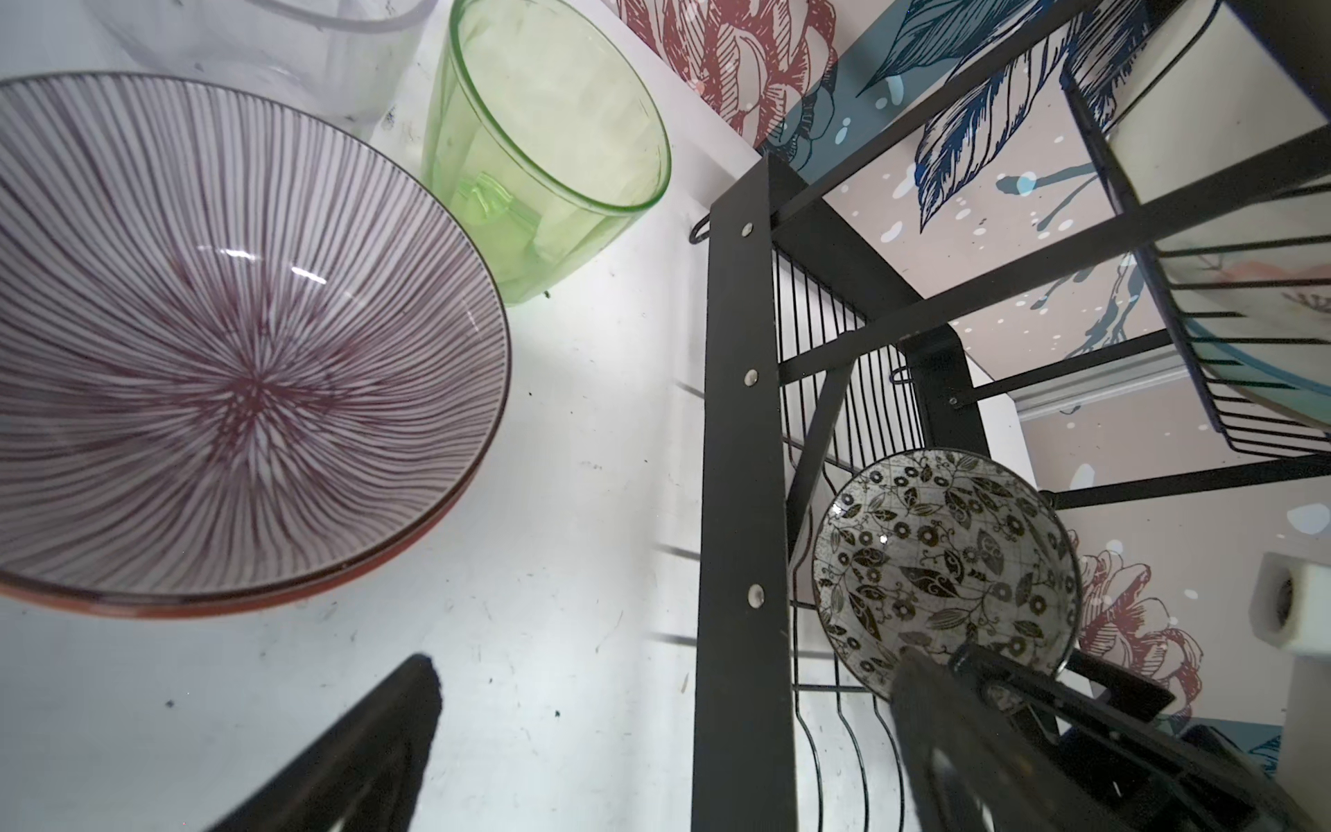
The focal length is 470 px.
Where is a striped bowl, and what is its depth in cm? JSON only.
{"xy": [216, 344], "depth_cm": 13.0}
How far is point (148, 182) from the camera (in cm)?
11.3
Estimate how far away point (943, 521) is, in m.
0.257
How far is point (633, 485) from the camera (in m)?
0.239
